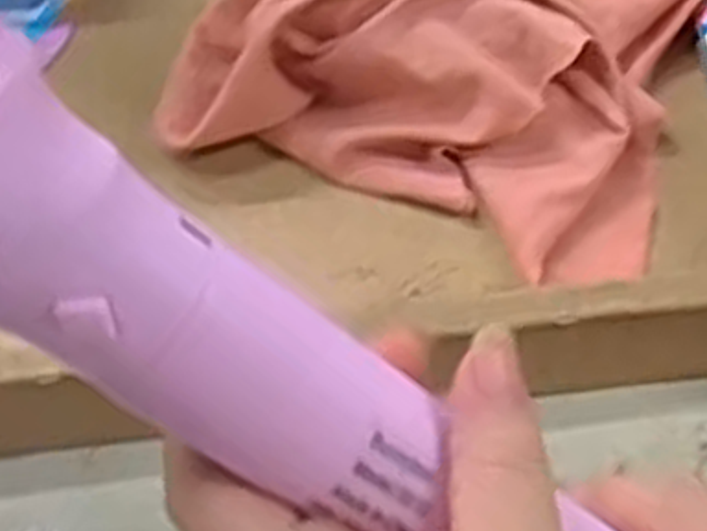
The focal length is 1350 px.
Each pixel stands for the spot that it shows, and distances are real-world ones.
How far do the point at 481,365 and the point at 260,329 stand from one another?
51mm

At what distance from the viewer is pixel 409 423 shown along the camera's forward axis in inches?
11.19

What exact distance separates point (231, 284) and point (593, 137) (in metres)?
0.234

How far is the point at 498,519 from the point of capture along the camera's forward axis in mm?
272

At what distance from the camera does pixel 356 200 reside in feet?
1.560

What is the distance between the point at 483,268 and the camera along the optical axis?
45.9 centimetres

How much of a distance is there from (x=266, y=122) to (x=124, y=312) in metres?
0.239

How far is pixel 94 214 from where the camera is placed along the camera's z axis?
0.812 feet

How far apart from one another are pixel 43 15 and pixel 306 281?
15.4cm

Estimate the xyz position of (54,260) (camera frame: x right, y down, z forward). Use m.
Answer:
(-0.052, -0.001, 0.242)

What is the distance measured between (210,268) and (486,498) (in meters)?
0.073

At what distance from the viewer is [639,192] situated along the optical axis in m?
0.474

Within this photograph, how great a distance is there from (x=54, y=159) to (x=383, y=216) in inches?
9.43

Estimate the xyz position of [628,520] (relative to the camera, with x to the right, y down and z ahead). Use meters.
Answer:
(0.067, 0.062, 0.328)

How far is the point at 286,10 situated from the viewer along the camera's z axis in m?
0.466

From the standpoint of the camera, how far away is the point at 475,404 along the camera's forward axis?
28.4cm

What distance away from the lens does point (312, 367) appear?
27.0cm

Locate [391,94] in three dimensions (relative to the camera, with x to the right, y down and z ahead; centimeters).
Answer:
(1.4, -6.0, 47.5)
